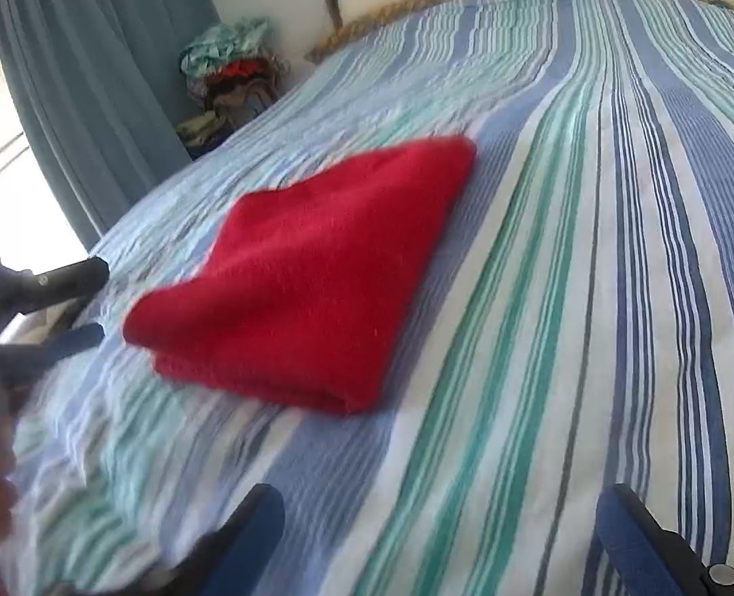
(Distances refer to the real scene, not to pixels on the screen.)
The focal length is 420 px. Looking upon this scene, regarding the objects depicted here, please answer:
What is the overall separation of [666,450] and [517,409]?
0.065 meters

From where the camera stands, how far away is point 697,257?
17.9 centimetres

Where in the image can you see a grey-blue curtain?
[89,65]

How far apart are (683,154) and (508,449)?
299 millimetres

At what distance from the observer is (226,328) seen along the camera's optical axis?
23.6cm

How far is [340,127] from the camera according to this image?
74.6 cm

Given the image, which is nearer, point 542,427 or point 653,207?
point 542,427

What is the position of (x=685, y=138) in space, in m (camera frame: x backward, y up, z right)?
(-0.279, 0.165, 0.277)

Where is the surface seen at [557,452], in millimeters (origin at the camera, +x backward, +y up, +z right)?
(-138, -58, 72)

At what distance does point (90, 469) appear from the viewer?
0.258 m

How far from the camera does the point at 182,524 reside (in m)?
0.188

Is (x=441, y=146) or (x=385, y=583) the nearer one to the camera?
(x=385, y=583)

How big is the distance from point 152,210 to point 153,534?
904 millimetres

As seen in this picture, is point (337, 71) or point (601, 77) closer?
point (601, 77)

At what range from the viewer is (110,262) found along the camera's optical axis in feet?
2.424

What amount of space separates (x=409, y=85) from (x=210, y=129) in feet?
4.513

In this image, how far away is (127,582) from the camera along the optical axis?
0.164m

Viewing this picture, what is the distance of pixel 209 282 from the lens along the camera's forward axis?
249mm
